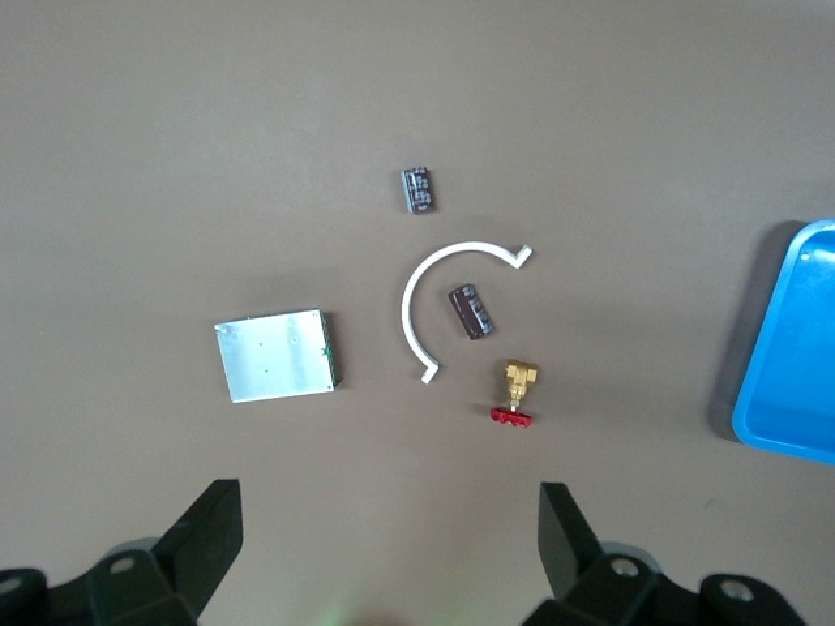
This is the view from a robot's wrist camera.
1. The blue tray at (784, 411) stays put; if you carried the grey metal plate at (277, 355) there, would you move it right or left across the image?
right
2. right or left: where does the white curved clip have to go to get to the grey metal plate at (277, 355)?
left
3. Where is the blue tray at (784, 411) vertically in the frame compared to the white curved clip, up or down?
down
